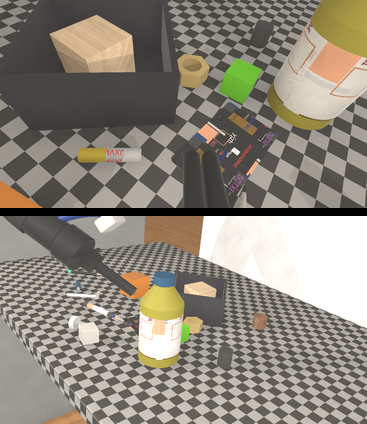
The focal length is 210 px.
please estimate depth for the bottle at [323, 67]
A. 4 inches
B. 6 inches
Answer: B.
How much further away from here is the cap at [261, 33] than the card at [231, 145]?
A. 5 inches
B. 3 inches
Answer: B.
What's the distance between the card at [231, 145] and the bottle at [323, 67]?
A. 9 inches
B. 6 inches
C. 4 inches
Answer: C.
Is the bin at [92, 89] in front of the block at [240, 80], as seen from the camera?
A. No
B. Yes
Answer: B.
